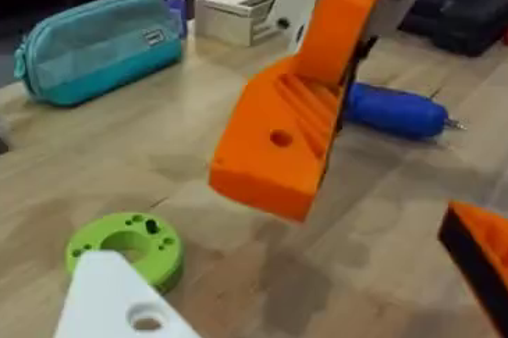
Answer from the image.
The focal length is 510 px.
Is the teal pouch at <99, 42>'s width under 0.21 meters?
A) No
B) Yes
B
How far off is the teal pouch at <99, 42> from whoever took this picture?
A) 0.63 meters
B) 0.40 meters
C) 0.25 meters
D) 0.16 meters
A
